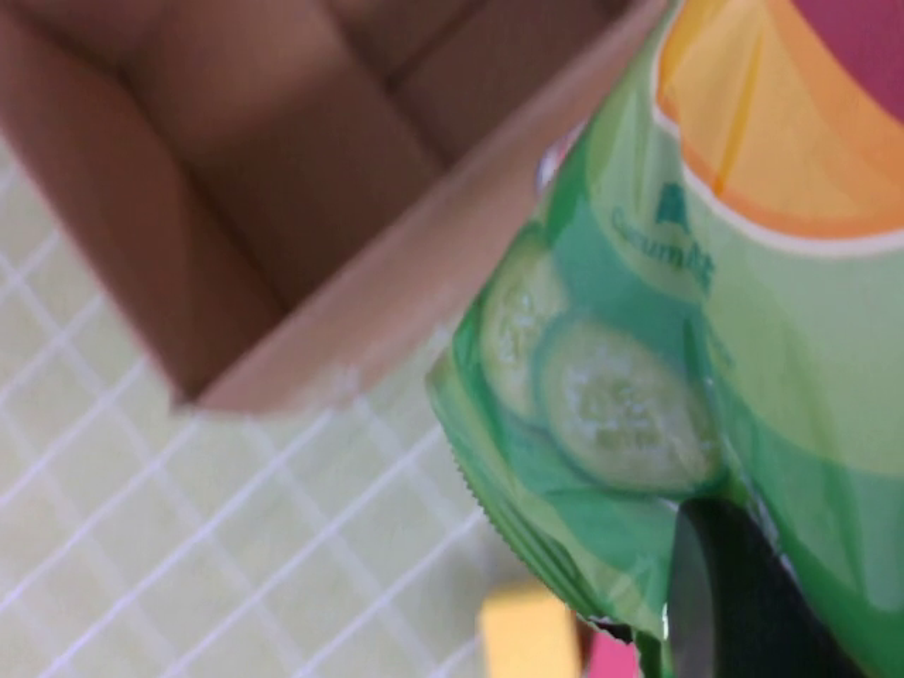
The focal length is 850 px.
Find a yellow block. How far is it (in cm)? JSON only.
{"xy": [528, 629], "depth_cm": 34.5}
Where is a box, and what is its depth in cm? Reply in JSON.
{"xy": [290, 182], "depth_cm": 40.2}
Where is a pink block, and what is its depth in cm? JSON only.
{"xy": [619, 656], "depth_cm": 33.8}
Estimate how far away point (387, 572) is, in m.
0.39
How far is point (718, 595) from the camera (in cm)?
8.5
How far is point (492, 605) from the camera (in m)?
0.35
